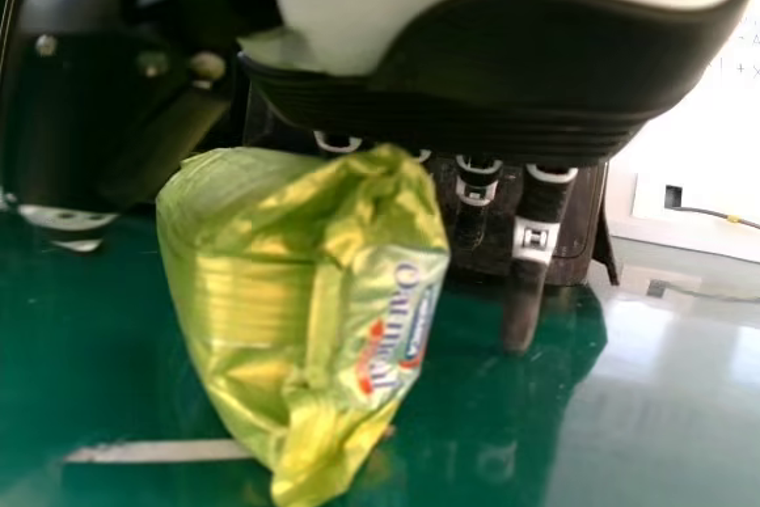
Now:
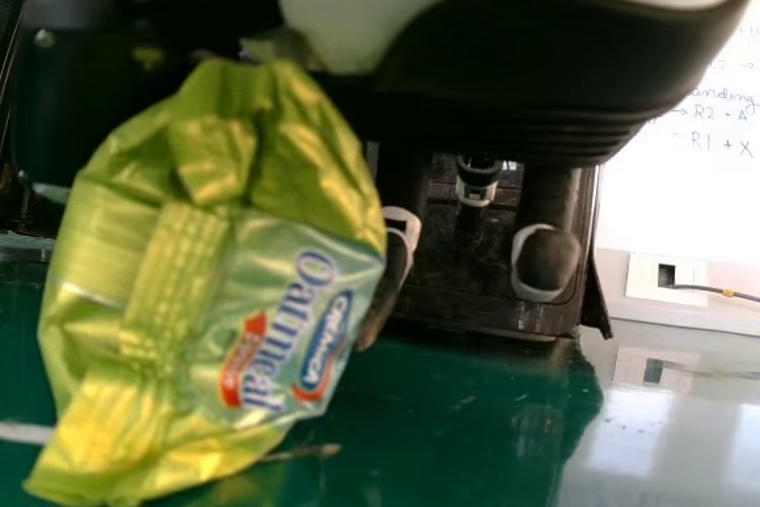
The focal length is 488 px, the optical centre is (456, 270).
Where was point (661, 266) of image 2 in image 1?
[668, 187]
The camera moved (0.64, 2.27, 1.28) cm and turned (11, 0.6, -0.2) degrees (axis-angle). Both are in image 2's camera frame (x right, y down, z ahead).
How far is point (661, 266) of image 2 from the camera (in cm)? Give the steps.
Match in image 1: (668, 187)
Lens distortion: too large to triangulate
Depth by eye: about 86.4 cm
